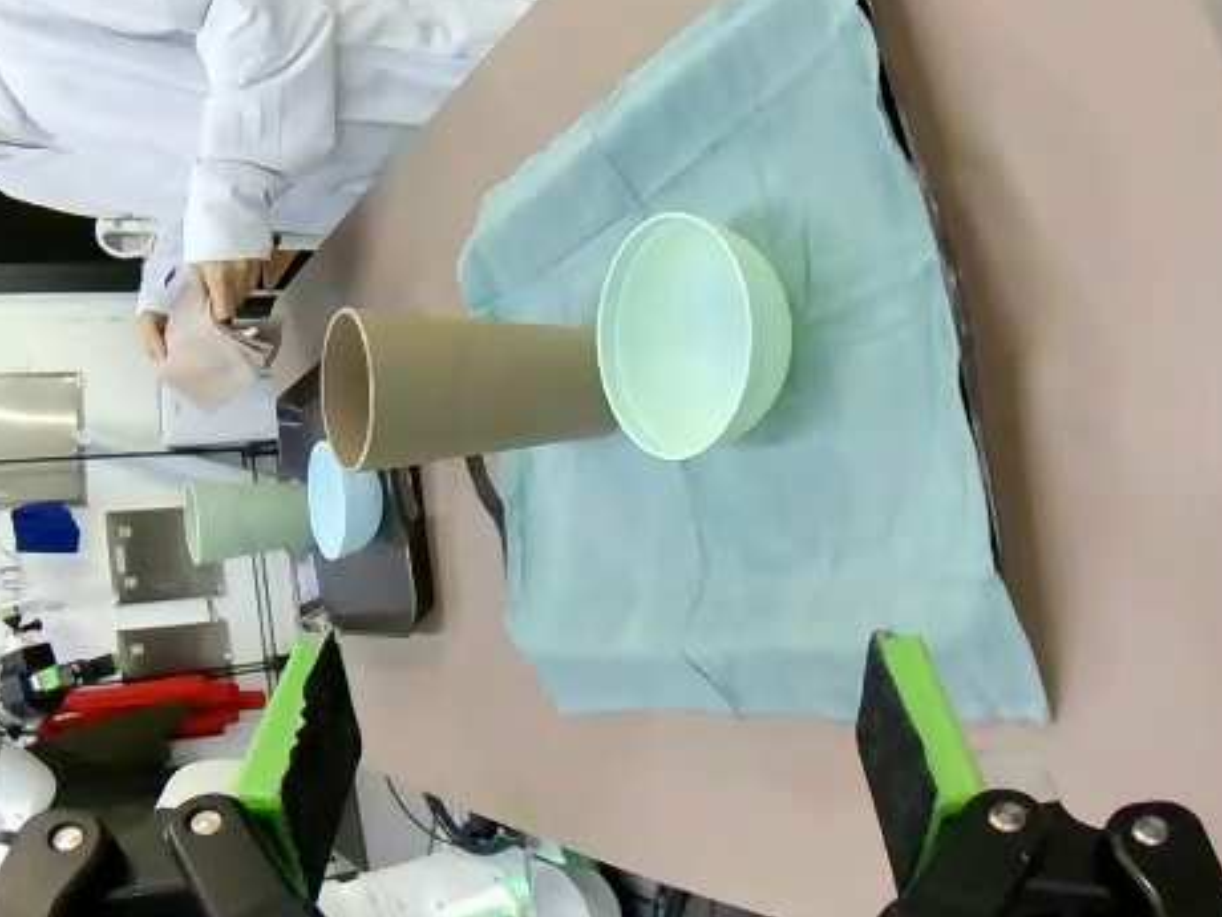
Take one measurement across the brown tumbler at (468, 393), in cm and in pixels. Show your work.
True size ≈ 7.2 cm
Endpoints: (468, 320), (468, 455)
Apparent size = 455 − 320 = 135 px
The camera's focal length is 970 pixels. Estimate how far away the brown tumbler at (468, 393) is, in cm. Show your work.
Depth = focal length × true size / apparent size = 970 × 7.2 / 135 = 51.7 cm
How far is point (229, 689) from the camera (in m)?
4.018
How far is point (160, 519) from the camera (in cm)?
413.6
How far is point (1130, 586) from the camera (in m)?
0.310
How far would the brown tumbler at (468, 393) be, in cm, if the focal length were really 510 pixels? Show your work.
Depth = focal length × true size / apparent size = 510 × 7.2 / 135 = 27.2 cm
